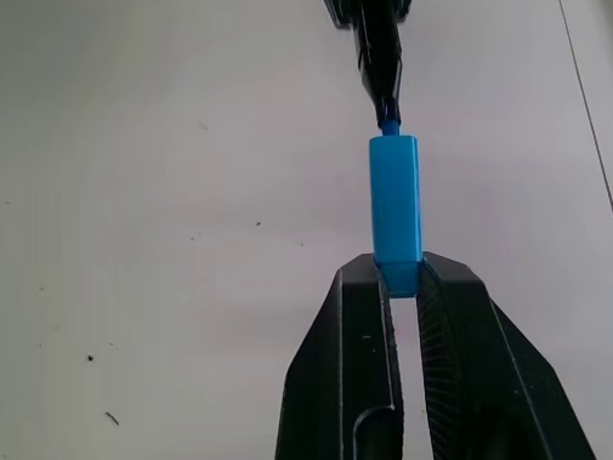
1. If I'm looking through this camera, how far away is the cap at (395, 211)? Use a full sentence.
The camera's distance to the cap at (395, 211) comes out to 0.100 m.
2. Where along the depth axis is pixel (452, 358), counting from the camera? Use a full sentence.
Pixel (452, 358) sits 0.066 m from the camera.
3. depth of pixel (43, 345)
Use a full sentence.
Measured from the camera, pixel (43, 345) is 0.164 m away.
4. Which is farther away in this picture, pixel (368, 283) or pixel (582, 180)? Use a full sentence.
Comparing how far pixel (368, 283) and pixel (582, 180) are from the camera, the farther is pixel (582, 180).
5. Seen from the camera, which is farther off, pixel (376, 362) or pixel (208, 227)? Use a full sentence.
As for pixel (376, 362) and pixel (208, 227), the farther away is pixel (208, 227).
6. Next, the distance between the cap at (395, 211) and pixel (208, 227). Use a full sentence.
As the crow flies, the cap at (395, 211) to pixel (208, 227) is 0.107 m.
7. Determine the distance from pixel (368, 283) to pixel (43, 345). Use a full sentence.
Taking depth into account, pixel (368, 283) and pixel (43, 345) are 0.133 m apart.
